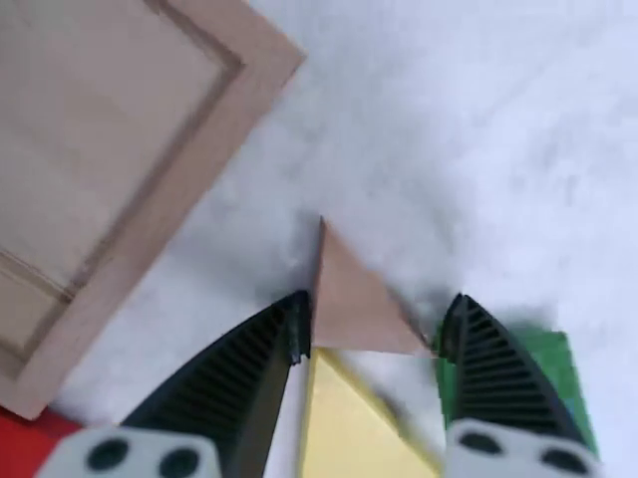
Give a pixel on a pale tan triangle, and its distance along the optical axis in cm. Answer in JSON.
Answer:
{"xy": [354, 304], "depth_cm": 11.6}

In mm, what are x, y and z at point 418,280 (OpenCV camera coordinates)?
(24, 11, 122)

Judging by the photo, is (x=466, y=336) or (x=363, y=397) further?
(x=363, y=397)

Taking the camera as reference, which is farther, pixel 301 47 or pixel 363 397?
pixel 363 397

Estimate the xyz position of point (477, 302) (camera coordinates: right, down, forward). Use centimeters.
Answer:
(3.8, 1.6, 11.5)

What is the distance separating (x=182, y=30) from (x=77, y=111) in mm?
31

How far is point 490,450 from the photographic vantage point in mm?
71

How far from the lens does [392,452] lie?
5.24 inches

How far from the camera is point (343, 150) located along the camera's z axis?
0.360 feet

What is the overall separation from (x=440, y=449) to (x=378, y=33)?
0.398 ft

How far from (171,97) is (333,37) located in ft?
0.128

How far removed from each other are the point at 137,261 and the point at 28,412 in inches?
2.22

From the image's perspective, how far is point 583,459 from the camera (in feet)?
0.235

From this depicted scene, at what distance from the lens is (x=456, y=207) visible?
4.54 inches

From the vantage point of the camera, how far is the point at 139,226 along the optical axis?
0.107 metres

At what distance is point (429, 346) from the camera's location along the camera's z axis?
125mm

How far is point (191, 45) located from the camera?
0.100 metres
